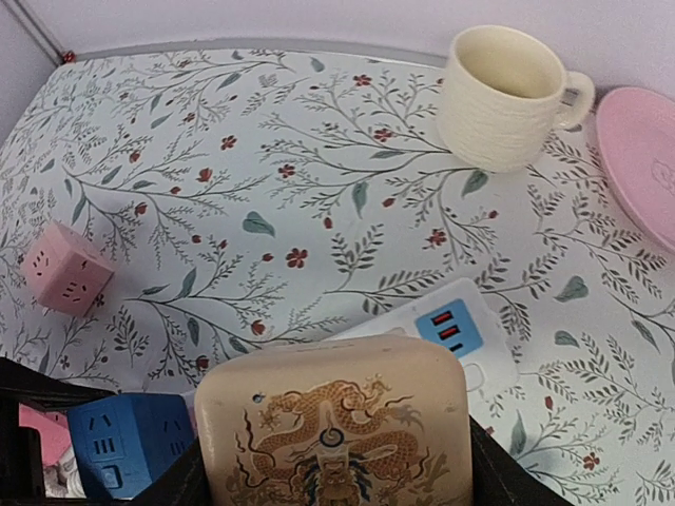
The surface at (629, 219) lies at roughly 25 cm from the camera.
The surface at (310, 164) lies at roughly 30 cm from the camera.
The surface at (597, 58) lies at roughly 27 cm from the camera.
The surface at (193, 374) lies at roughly 25 cm from the camera.
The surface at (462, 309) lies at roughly 21 cm from the camera.
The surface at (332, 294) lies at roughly 26 cm from the camera.
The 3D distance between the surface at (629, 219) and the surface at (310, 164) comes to 29 cm.
